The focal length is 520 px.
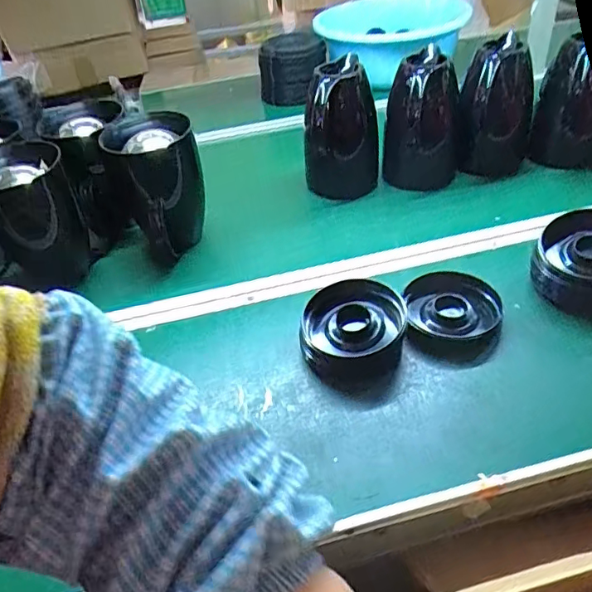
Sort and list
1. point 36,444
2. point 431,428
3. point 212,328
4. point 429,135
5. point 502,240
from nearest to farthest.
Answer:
1. point 36,444
2. point 431,428
3. point 212,328
4. point 502,240
5. point 429,135

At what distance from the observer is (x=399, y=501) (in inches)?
19.46

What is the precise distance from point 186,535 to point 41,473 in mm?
69

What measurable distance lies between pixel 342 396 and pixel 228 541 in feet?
1.256

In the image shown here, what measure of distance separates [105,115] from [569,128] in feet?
2.586

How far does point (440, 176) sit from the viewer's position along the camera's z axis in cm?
92.9

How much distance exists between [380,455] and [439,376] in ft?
0.416

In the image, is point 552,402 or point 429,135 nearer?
point 552,402

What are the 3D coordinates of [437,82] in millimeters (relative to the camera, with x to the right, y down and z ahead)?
(223, -336, 825)

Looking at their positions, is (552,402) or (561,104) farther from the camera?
(561,104)

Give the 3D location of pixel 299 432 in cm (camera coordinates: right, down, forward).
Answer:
(0.4, 14.7, 56.5)

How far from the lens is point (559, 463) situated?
0.506 m

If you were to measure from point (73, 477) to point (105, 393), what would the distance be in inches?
1.48

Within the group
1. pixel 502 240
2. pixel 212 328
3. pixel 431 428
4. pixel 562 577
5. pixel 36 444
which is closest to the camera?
pixel 36 444

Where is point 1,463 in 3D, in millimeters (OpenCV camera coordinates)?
(-123, 70, 218)

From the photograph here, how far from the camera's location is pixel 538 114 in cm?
93.4

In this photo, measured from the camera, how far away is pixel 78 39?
152.8cm

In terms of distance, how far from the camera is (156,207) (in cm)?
75.1

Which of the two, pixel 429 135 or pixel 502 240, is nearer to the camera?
pixel 502 240

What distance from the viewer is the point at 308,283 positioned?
738 mm

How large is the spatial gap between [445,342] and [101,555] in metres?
0.494

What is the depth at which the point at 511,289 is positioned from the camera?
2.258ft

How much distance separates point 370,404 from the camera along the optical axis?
1.905 ft
